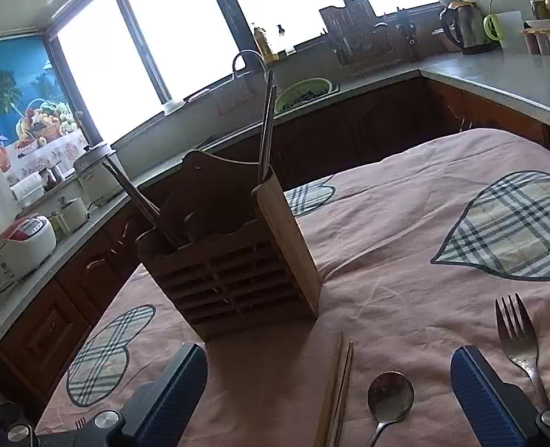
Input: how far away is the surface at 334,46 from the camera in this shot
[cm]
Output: 161.2 cm.
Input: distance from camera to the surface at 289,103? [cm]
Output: 172.0 cm.
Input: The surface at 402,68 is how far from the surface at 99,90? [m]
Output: 2.082 m.
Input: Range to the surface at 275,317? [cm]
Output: 34.6 cm.
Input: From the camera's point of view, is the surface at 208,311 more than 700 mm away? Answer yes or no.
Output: No.
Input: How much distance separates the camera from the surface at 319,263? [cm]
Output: 40.9 cm.
